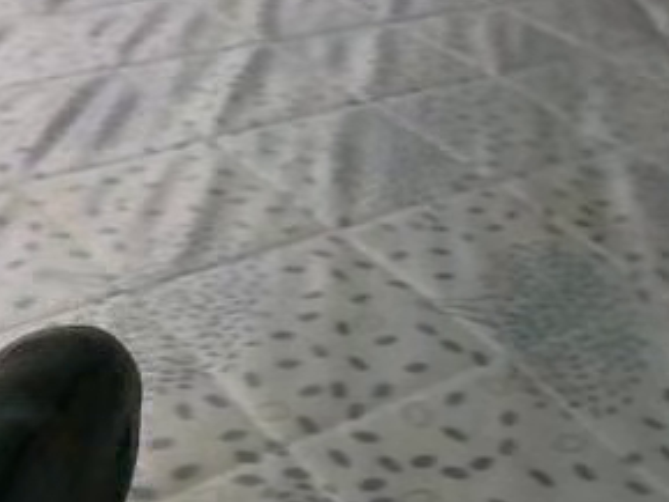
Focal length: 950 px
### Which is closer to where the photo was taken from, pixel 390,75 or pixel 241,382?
pixel 241,382

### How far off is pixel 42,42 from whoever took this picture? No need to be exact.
around 57 centimeters

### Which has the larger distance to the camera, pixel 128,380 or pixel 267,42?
pixel 267,42

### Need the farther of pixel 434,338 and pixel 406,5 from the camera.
pixel 406,5

